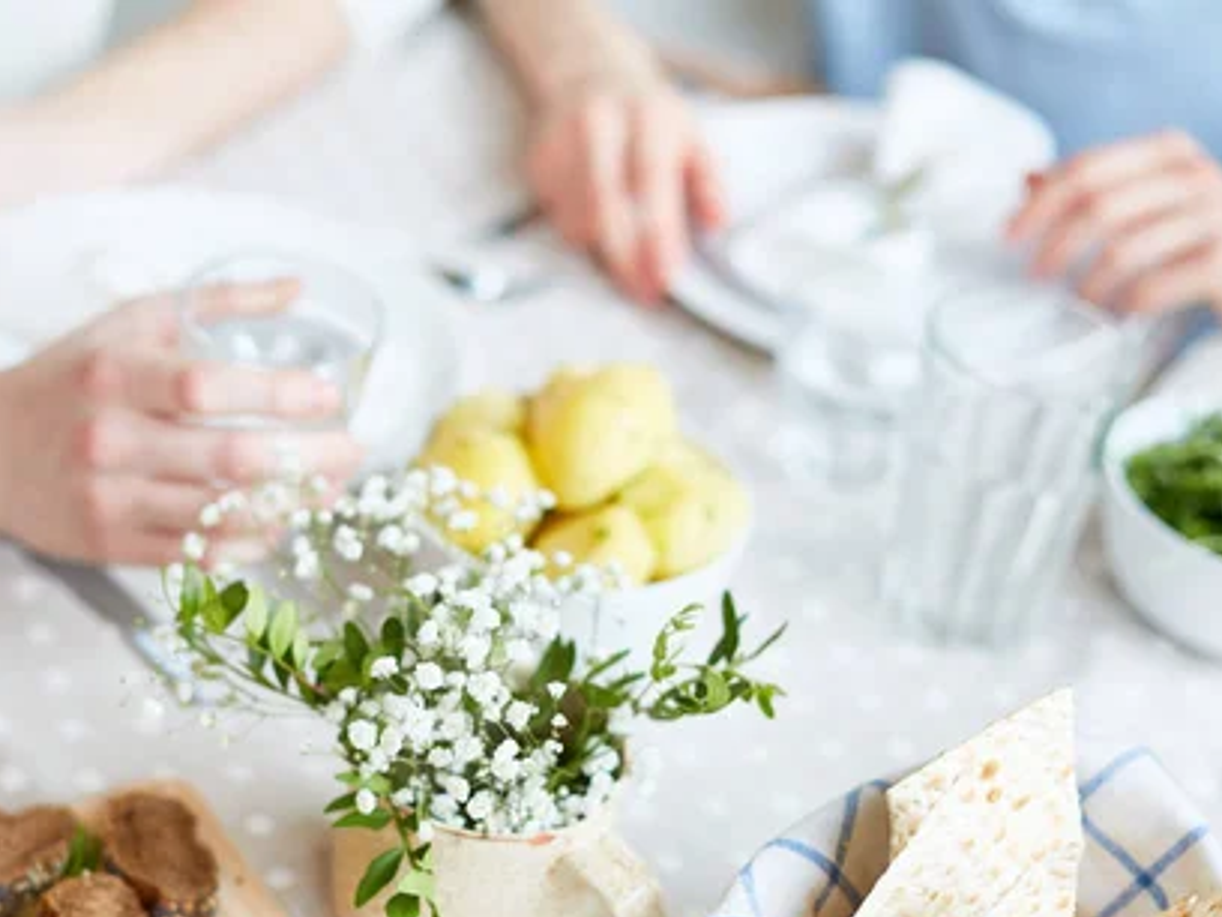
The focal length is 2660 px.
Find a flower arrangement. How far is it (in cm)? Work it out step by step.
Pixel: (438, 672)
Opposite edges: (169, 576), (768, 714)
Apparent span = √((768 - 169)² + (714 - 576)²) = 615 px
True span ≈ 20.7 cm
Distance = focal length · true span / apparent span = 2660 · 20.7 / 615 = 89.5 cm
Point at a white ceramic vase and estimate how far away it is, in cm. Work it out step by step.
Pixel: (507, 912)
Opposite edges: (336, 915), (663, 909)
Apparent span = √((663 - 336)² + (915 - 909)²) = 327 px
True span ≈ 11.2 cm
Distance = focal length · true span / apparent span = 2660 · 11.2 / 327 = 91.1 cm
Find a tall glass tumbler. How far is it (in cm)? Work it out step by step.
Pixel: (1001, 459)
Opposite edges: (947, 639), (1049, 292)
Apparent span = √((1049 - 947)² + (639 - 292)²) = 362 px
True span ≈ 15.3 cm
Distance = focal length · true span / apparent span = 2660 · 15.3 / 362 = 112.4 cm
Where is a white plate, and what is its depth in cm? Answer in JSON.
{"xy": [151, 259], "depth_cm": 125.2}
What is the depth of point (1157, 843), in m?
0.914
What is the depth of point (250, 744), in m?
1.057
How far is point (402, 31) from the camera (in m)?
1.522
